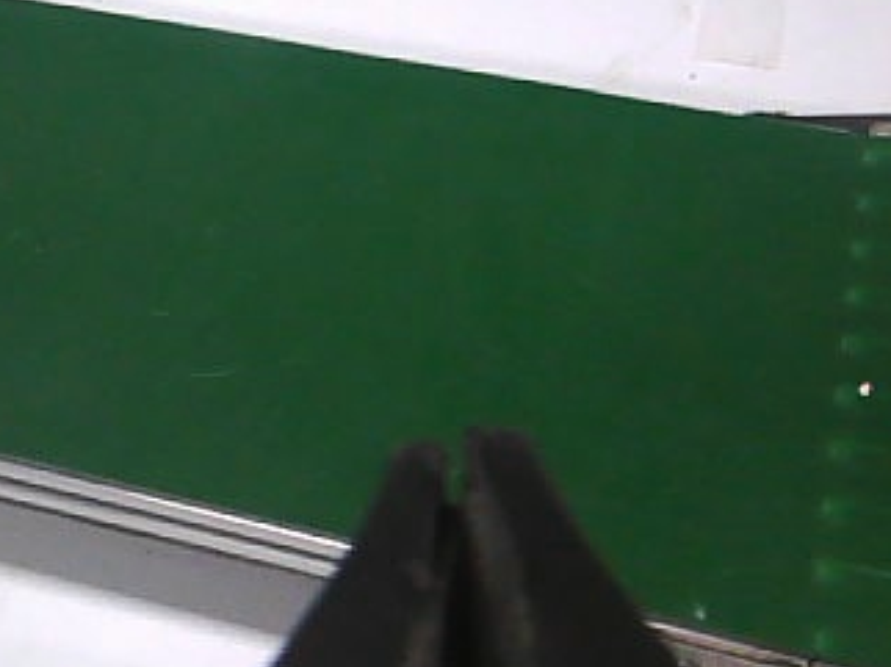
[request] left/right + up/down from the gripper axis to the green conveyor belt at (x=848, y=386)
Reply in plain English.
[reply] The alignment correction needed for the green conveyor belt at (x=848, y=386) in the end effector's frame is 3.6 inches to the right and 3.5 inches down.
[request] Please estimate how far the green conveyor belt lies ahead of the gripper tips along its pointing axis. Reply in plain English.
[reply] The gripper's remaining advance to be level with the green conveyor belt is 7.4 inches.
